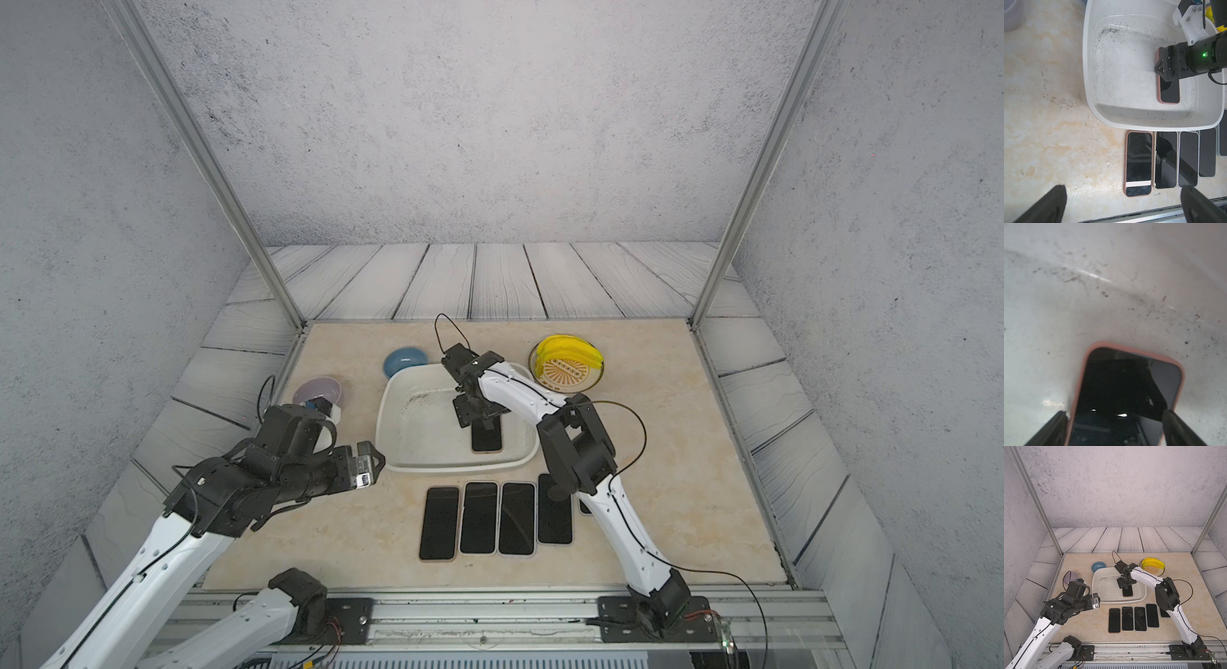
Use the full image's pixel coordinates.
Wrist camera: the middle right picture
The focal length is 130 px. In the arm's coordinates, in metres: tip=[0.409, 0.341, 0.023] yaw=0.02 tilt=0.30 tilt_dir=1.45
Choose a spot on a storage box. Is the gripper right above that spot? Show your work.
Storage box: pixel (1036, 310)
Going straight down, the gripper lands at: (1116, 408)
Gap right in the picture ≈ -0.053 m
Gap up in the picture ≈ 0.070 m
Picture right, in the arm's axes = (cos(yaw), sin(yaw)) = (cos(0.02), sin(0.02)) = (1.000, 0.020)
Picture up, in the arm's axes = (-sin(yaw), cos(yaw)) = (-0.020, 1.000)
Move = gap right · picture right + gap up · picture up = -0.053 · (1.000, 0.020) + 0.070 · (-0.020, 1.000) = (-0.054, 0.069) m
Goal = tip + move = (0.409, 0.341) + (-0.054, 0.069) = (0.355, 0.410) m
Distance to move = √((-0.054)² + 0.069²) = 0.088 m
Lined up (within 0.02 m)? 0.088 ≥ 0.02, so no
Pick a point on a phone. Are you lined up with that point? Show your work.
Phone: pixel (1125, 387)
Going straight down, the gripper lands at: (1116, 408)
Gap right in the picture ≈ 0.006 m
Gap up in the picture ≈ 0.017 m
Picture right, in the arm's axes = (cos(yaw), sin(yaw)) = (cos(0.02), sin(0.02)) = (1.000, 0.020)
Picture up, in the arm's axes = (-sin(yaw), cos(yaw)) = (-0.020, 1.000)
Move = gap right · picture right + gap up · picture up = 0.006 · (1.000, 0.020) + 0.017 · (-0.020, 1.000) = (0.006, 0.017) m
Goal = tip + move = (0.409, 0.341) + (0.006, 0.017) = (0.415, 0.358) m
Distance to move = √(0.006² + 0.017²) = 0.018 m
Lined up (within 0.02 m)? 0.018 < 0.02, so yes
